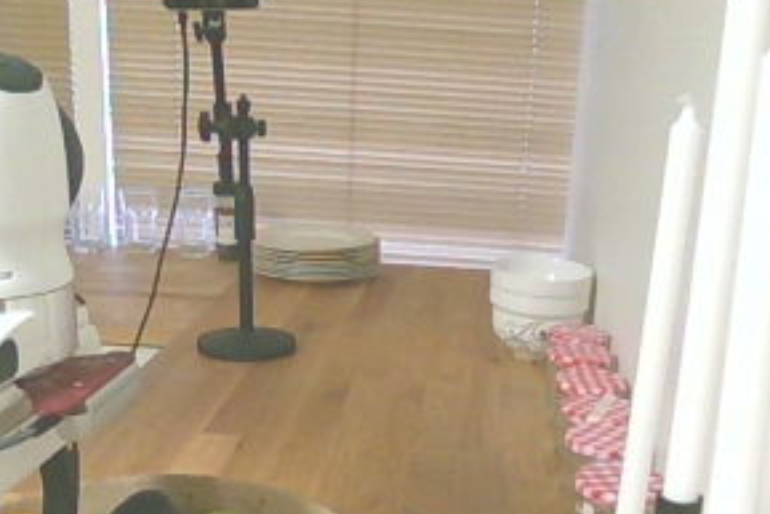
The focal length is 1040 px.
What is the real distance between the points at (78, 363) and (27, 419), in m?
0.07
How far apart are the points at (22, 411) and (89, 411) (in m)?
0.09
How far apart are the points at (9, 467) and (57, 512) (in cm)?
10.5
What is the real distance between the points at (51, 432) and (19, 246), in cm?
14.2
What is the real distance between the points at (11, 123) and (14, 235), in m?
0.06
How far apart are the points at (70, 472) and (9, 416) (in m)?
0.10
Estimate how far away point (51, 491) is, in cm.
72.9
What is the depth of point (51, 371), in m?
0.65
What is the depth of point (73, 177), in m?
0.71
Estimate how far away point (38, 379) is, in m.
0.64
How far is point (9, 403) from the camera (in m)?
0.63
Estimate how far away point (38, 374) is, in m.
0.64
